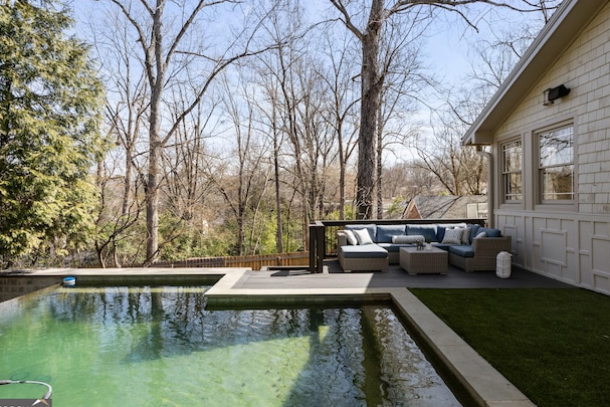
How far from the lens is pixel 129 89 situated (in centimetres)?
1430

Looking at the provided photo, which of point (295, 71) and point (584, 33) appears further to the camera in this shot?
point (295, 71)

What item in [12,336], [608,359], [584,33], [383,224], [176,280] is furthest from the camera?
[383,224]

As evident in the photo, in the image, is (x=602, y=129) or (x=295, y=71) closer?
(x=602, y=129)

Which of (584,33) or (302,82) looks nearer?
(584,33)

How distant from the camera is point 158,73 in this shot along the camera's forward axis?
1143 cm

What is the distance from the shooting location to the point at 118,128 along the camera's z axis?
1232cm

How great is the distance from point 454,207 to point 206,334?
11.7 m

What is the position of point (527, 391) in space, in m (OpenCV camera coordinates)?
(1.50, 1.27, 2.54)

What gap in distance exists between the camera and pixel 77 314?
17.7 ft

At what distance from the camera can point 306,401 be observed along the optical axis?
9.57ft

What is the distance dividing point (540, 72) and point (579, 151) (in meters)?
1.64

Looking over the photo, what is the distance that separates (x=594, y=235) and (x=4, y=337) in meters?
7.72

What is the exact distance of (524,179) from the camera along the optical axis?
688cm

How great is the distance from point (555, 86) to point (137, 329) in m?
7.11

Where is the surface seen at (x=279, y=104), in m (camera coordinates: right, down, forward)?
(-1.06, -4.22, 16.16)

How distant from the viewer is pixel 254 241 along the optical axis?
17.2m

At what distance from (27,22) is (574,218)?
33.1 ft

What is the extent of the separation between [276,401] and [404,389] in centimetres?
100

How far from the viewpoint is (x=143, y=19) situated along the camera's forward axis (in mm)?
12306

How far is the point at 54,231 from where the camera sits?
7.60 m

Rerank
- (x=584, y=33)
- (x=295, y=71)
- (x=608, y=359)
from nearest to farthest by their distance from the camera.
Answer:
(x=608, y=359) < (x=584, y=33) < (x=295, y=71)

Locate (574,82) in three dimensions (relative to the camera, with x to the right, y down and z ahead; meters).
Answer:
(4.05, -1.81, 5.68)
